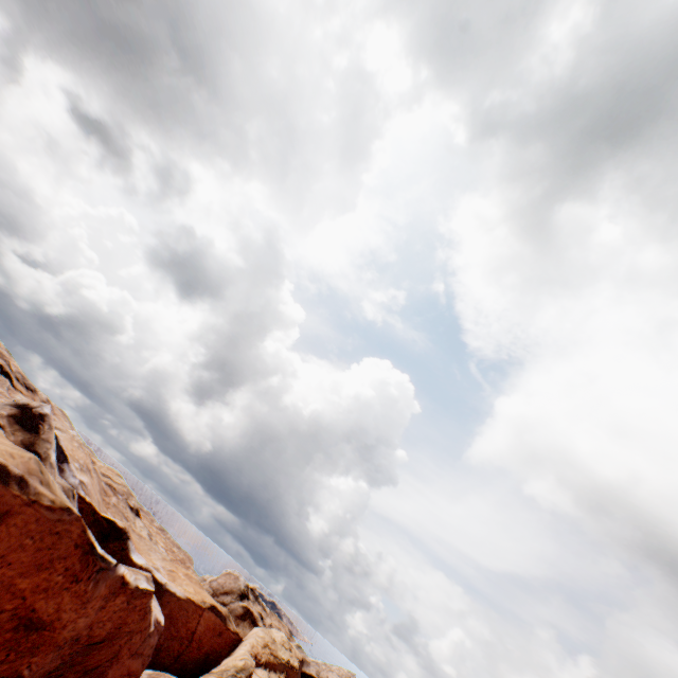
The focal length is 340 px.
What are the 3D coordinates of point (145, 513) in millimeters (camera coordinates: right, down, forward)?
(-34843, 31406, 61094)

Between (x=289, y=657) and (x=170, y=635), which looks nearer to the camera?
(x=170, y=635)

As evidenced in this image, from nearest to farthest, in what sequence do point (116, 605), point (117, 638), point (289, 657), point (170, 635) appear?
point (116, 605), point (117, 638), point (170, 635), point (289, 657)

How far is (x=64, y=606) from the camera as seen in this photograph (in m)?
11.3

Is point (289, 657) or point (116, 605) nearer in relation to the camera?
point (116, 605)

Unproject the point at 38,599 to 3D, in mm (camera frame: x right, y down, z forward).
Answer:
(-9122, 7900, 10297)

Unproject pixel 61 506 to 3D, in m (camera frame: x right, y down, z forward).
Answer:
(-8.18, 4.96, 10.02)

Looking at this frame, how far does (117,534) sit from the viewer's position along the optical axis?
1111 inches

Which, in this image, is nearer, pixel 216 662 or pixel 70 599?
pixel 70 599

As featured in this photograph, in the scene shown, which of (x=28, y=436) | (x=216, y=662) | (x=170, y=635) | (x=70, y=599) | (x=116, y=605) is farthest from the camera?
(x=216, y=662)

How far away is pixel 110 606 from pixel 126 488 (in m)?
32.7

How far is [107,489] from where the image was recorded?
37.2 meters

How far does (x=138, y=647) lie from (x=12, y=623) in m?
10.9

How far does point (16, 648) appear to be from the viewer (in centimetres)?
1059

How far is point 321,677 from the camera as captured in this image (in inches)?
1528

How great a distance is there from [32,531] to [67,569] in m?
2.52

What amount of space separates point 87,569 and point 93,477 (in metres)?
28.0

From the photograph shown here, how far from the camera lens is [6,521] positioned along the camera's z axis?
340 inches

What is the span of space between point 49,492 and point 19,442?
15.9m

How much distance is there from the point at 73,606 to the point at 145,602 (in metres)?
6.06

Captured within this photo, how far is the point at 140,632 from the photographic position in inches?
682

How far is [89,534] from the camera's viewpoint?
36.7 ft

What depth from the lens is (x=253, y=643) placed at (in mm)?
31734
